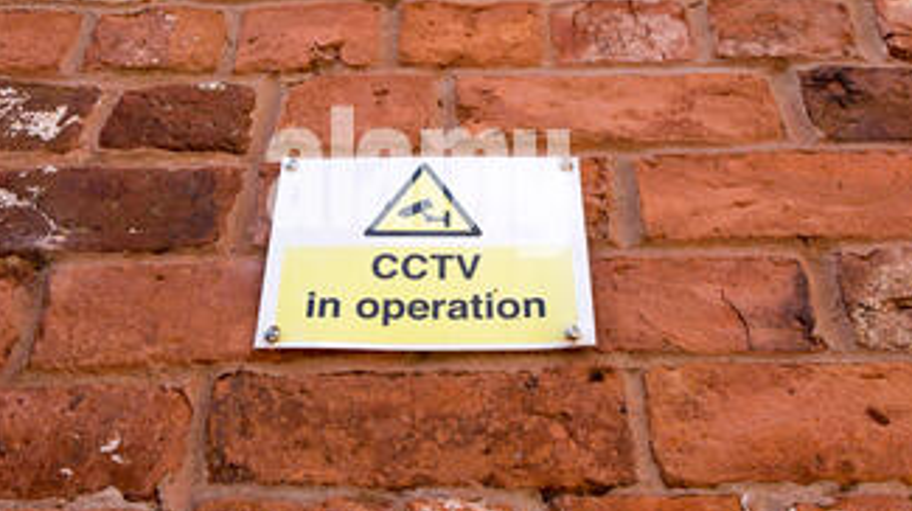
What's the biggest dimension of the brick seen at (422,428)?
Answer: 23.0 centimetres
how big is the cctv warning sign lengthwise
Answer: 19.0 centimetres
